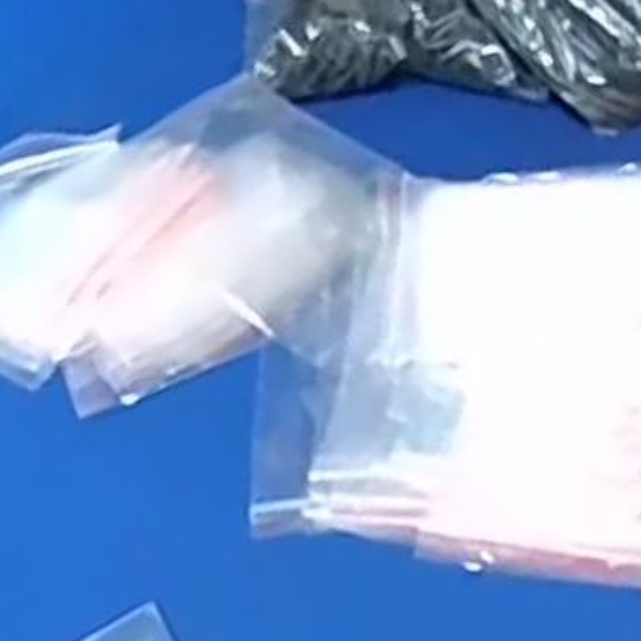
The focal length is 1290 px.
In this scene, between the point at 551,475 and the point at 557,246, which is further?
the point at 557,246

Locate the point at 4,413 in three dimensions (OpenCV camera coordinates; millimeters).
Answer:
(-175, 51, 749)

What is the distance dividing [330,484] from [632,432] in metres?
0.153

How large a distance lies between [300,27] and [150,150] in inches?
5.60

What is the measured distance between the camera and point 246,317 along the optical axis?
744mm

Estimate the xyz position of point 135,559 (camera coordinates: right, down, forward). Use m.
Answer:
(-0.090, 0.118, 0.662)

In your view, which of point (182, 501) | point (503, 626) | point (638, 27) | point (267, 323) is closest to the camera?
point (503, 626)

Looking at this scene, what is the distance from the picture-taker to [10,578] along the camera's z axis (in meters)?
0.671

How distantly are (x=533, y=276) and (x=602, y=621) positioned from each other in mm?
210

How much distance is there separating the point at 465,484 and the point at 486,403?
5.2cm

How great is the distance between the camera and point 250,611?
625 mm

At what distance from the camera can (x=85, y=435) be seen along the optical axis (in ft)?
2.377

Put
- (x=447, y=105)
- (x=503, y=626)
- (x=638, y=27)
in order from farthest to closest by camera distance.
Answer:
1. (x=447, y=105)
2. (x=638, y=27)
3. (x=503, y=626)

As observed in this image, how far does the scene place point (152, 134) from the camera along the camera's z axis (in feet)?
2.803

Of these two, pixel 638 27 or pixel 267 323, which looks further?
pixel 638 27

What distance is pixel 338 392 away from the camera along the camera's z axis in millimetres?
701

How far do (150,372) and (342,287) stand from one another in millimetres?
118

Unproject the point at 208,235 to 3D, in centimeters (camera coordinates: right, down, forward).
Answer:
(-6.6, -5.1, 78.2)

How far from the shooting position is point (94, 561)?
26.28 inches

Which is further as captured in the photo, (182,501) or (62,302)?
(62,302)

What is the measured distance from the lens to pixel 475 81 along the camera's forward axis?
2.953 feet

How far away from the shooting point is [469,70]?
35.32 inches

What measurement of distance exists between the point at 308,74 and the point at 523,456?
38.8 centimetres
